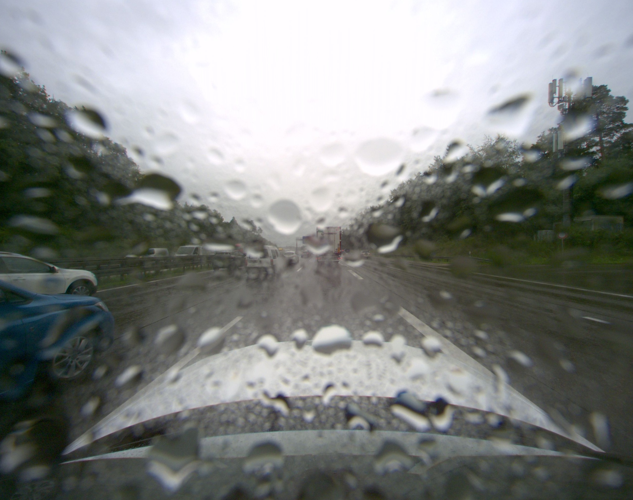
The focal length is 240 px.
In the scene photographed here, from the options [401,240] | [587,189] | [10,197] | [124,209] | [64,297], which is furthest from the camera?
[401,240]

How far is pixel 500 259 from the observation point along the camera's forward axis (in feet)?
76.0

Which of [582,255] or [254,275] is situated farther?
[582,255]

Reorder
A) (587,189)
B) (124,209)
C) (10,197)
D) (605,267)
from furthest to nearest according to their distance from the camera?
(124,209) > (10,197) > (587,189) > (605,267)

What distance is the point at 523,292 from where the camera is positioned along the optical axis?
8.11 m

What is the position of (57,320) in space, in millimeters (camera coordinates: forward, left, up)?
(2769, 2872, -766)

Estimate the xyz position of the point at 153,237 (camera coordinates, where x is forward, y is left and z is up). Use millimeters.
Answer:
(71152, 46880, 3442)

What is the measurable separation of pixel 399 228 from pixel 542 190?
117 feet

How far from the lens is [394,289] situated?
357 inches

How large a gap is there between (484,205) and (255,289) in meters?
26.8

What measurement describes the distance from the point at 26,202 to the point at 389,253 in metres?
63.7

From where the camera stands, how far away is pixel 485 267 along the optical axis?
2330 centimetres

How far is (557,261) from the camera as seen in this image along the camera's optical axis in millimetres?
19326

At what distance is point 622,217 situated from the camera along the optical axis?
81.4 ft

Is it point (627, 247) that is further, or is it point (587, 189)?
point (587, 189)

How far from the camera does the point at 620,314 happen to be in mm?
5243

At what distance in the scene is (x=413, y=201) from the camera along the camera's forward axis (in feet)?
180

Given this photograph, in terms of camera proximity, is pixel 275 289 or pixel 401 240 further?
pixel 401 240

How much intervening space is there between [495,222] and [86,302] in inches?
1337

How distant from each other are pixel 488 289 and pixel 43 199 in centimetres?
5384

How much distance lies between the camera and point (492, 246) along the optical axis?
25444 mm

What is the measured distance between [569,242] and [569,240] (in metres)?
0.22

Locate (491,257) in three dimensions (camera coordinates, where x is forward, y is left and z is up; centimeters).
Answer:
(2293, -1689, -70)
